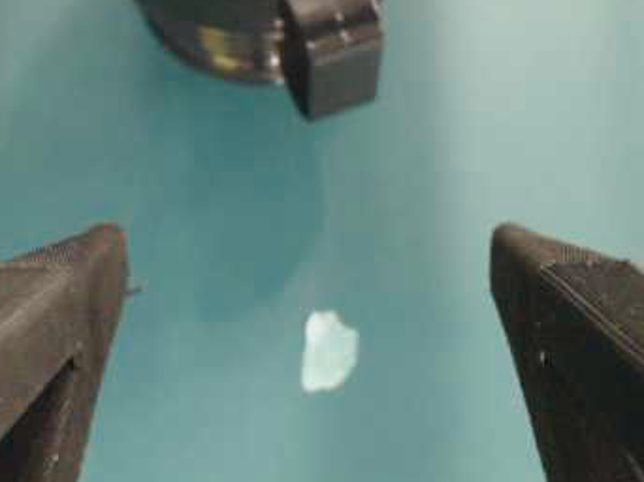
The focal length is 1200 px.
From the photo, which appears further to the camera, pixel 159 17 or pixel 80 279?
pixel 159 17

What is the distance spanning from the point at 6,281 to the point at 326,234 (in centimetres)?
15.7

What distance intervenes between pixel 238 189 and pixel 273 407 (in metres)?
0.054

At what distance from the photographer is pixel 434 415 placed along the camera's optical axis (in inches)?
10.62

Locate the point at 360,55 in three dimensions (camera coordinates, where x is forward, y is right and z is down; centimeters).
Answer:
(23.9, 0.8, -3.7)

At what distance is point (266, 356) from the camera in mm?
274

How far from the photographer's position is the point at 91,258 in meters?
0.144

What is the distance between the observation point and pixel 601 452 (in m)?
0.133

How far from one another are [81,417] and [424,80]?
0.567ft

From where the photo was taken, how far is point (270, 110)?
0.967 feet

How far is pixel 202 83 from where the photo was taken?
0.297 m

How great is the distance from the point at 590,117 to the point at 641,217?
28mm

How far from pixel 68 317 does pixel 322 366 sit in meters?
0.142

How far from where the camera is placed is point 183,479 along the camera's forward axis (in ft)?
0.869

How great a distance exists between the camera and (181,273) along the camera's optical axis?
0.920ft

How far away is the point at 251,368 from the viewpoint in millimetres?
273

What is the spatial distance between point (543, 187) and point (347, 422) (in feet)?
0.244

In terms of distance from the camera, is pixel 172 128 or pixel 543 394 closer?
pixel 543 394

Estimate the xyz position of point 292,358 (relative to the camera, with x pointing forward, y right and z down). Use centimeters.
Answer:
(27.4, -0.7, 2.7)

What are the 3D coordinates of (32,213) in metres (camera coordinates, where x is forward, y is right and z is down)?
(0.285, -0.069, -0.006)

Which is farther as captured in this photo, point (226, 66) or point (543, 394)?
point (226, 66)
